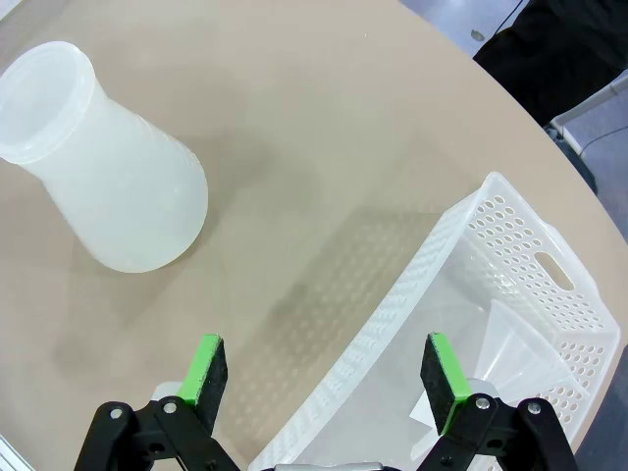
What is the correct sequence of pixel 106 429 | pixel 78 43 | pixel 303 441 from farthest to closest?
pixel 78 43, pixel 303 441, pixel 106 429

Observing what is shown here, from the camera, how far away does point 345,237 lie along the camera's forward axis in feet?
0.905

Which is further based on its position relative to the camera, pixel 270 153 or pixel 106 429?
pixel 270 153

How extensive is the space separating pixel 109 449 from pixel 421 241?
10.43 inches

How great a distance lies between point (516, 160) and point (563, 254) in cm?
12.4

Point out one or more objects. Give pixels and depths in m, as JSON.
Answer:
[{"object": "flask", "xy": [102, 182], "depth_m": 0.130}]

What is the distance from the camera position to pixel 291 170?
274 millimetres

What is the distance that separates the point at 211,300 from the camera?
251 millimetres

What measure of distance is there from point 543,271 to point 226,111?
0.982ft

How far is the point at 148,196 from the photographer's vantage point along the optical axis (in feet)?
0.552

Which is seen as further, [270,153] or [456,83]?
[456,83]

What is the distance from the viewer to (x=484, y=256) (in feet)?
0.975

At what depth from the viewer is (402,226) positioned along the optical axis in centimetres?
28.6

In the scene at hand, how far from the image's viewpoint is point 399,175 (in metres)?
0.292

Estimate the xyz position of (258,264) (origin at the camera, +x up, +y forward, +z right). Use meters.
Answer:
(-0.017, 0.260, -0.043)

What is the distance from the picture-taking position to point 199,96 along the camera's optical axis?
0.268 metres

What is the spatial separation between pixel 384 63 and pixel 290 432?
0.321 metres

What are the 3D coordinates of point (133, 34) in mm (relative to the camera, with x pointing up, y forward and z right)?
(194, 263, -172)
